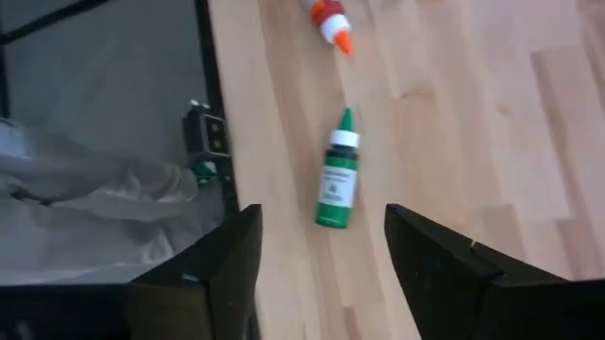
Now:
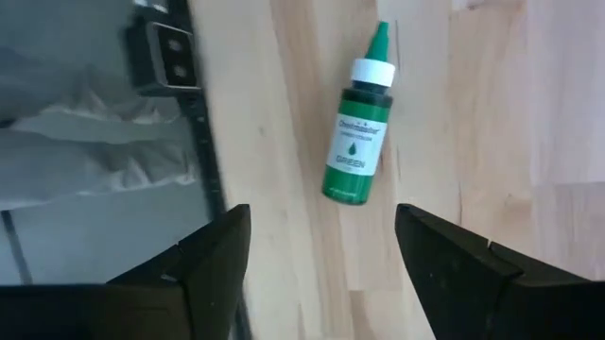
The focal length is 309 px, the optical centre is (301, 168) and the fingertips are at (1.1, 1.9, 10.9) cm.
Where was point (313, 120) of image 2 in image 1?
[307, 174]
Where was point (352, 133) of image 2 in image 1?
[332, 178]
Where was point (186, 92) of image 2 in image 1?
[221, 157]
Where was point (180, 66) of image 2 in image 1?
[217, 140]
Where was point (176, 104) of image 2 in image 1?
[213, 166]
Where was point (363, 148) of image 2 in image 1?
[340, 187]
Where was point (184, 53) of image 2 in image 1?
[220, 132]
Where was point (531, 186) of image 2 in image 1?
[464, 210]
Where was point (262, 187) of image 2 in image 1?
[272, 225]
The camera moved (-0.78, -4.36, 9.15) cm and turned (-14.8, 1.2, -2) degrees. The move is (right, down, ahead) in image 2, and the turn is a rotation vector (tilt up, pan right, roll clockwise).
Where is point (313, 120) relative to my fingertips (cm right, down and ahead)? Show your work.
In image 1: (307, 174)
Lens distortion: small
With the camera's turn undone = (307, 174) rotated by (14.8, -1.2, 2) degrees = (302, 93)
Disparity in y = 93 - 120 = -27 px
Pixels from centre = 93 - 168 = -75 px
Depth = (focal length × move down - pixels from centre × move ahead) / disparity = (309 × (-4.36) - (-75) × 9.15) / (-27) = (-1347.24 - (-686.25)) / (-27) = -660.99 / (-27) = 24.5 cm
Right of the camera = (x - centre x) × depth / focal length = (313 - 301) × 24.5 / 309 = 1.0 cm
Down from the camera = (y - centre y) × depth / focal length = (120 - 168) × 24.5 / 309 = -3.8 cm
From the fingertips = (right, down, depth) - fingertips = (1.0, -3.8, 24.5) - (1.1, 1.9, 10.9) = (-0.1, -5.7, 13.6) cm
If I closed now, would that point be between the fingertips? no
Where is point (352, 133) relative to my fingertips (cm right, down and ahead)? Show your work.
In image 1: (332, 178)
Lens distortion: small
With the camera's turn undone = (332, 178) rotated by (14.8, -1.2, 2) degrees = (327, 98)
Disparity in y = 98 - 133 = -35 px
Pixels from centre = 98 - 168 = -70 px
Depth = (focal length × move down - pixels from centre × move ahead) / disparity = (309 × (-4.36) - (-70) × 9.15) / (-35) = (-1347.24 - (-640.5)) / (-35) = -706.74 / (-35) = 20.2 cm
Right of the camera = (x - centre x) × depth / focal length = (352 - 301) × 20.2 / 309 = 3.3 cm
Down from the camera = (y - centre y) × depth / focal length = (133 - 168) × 20.2 / 309 = -2.3 cm
From the fingertips = (right, down, depth) - fingertips = (3.3, -2.3, 20.2) - (1.1, 1.9, 10.9) = (2.2, -4.2, 9.3) cm
If I closed now, would that point be between the fingertips? no
